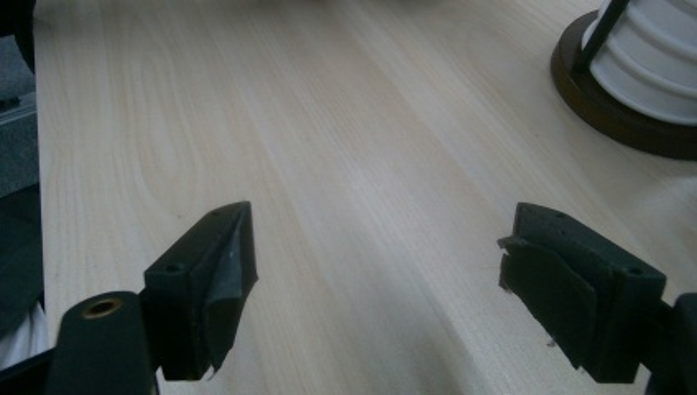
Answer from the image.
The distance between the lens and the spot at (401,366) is 13.0 centimetres.
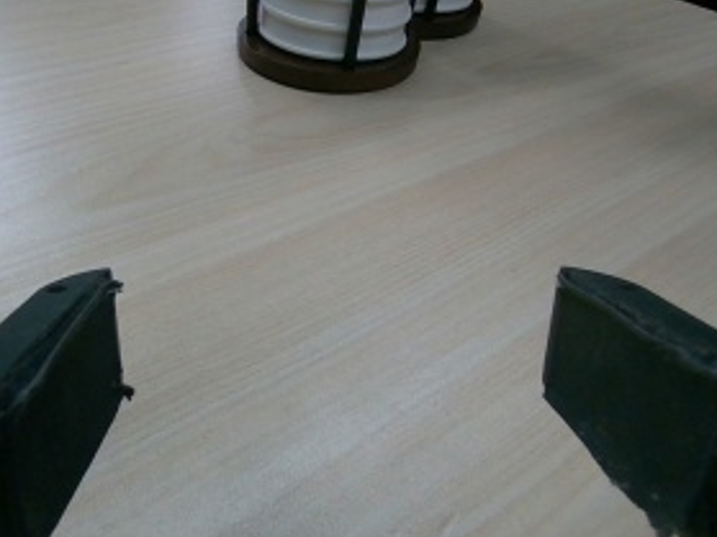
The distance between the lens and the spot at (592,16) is 43.9 centimetres.
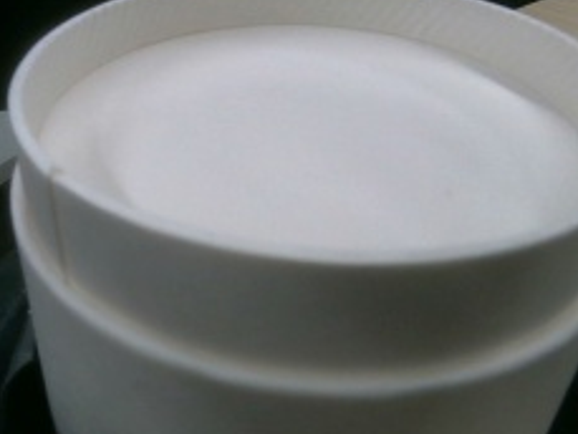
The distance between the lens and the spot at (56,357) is 6.0 centimetres.
